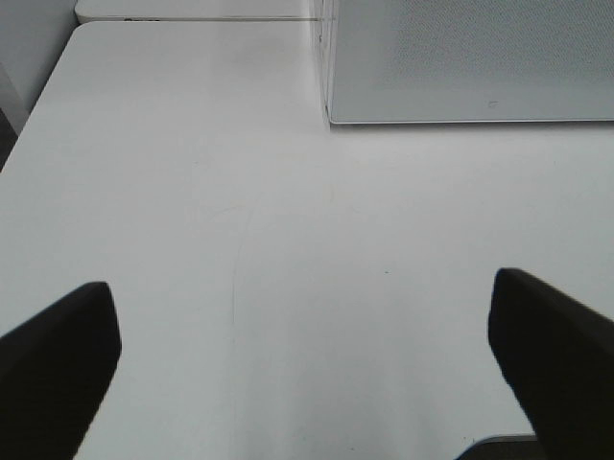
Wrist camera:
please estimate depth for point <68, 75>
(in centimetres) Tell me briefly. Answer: Looking through the camera, point <68, 75> is about 61.5 cm away.
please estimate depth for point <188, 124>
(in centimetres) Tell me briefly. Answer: Looking through the camera, point <188, 124> is about 55.4 cm away.
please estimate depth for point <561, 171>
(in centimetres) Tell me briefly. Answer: Looking through the camera, point <561, 171> is about 50.5 cm away.
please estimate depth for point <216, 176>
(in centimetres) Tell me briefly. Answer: Looking through the camera, point <216, 176> is about 49.8 cm away.
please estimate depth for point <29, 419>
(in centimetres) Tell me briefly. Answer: Looking through the camera, point <29, 419> is about 8.5 cm away.
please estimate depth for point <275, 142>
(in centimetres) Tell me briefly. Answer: Looking through the camera, point <275, 142> is about 53.5 cm away.
